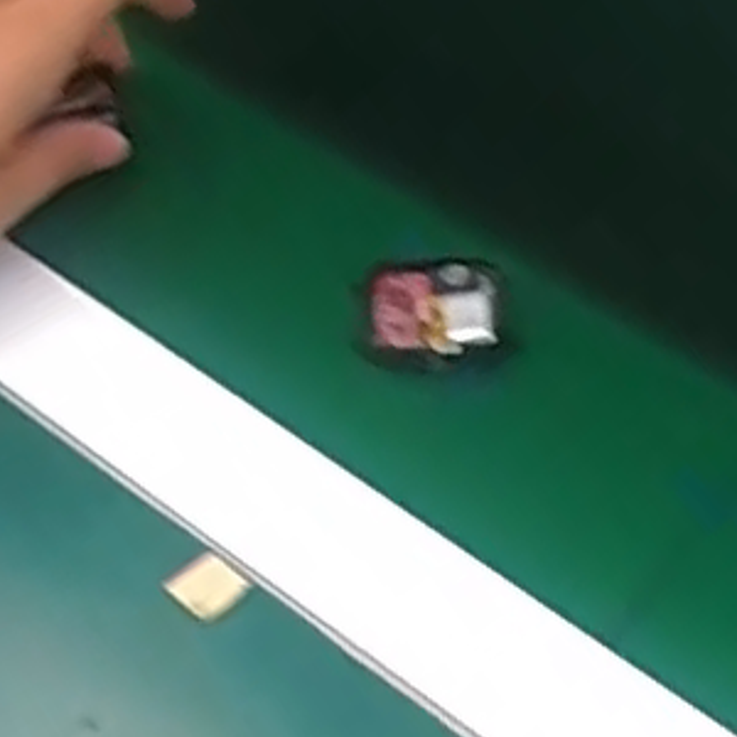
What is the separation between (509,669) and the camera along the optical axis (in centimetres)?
38.0

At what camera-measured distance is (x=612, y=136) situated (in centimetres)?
76.9

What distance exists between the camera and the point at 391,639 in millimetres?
387

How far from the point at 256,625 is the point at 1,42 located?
18.2 cm

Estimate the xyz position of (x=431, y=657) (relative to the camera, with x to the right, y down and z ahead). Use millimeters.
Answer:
(17, 74, 383)

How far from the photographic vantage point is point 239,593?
396 millimetres

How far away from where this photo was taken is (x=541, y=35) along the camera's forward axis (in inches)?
27.09

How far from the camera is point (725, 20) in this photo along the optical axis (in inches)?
29.28

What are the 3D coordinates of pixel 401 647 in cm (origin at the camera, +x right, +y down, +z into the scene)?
(0.9, 7.2, 38.6)

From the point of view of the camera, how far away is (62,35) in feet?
1.438

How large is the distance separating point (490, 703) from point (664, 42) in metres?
0.455

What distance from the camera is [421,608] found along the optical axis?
0.395m

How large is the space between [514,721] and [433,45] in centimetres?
36.4

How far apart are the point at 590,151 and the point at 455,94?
0.110 m

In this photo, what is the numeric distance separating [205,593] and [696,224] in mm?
516

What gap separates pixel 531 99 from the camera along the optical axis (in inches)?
28.33

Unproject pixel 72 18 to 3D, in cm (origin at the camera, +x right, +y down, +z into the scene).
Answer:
(-8.6, -10.3, 44.7)
